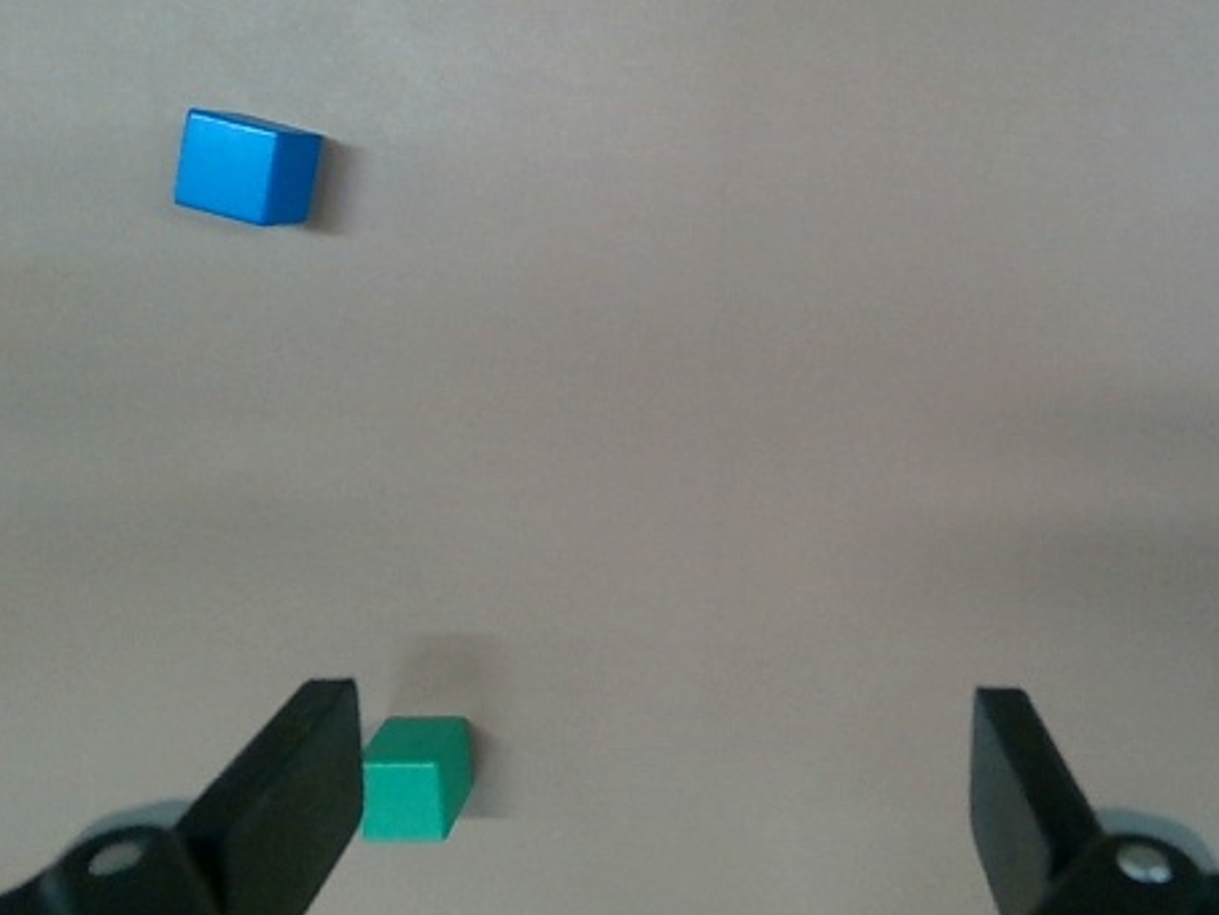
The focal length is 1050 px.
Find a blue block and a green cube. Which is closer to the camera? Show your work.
Blue block: at (246, 168), depth ≈ 52.7 cm
Green cube: at (421, 757), depth ≈ 58.2 cm
Compare the depths: 52.7 < 58.2
Closer to the camera: blue block
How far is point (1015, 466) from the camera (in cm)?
58.4
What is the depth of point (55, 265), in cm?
58.9
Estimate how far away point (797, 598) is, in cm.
60.2
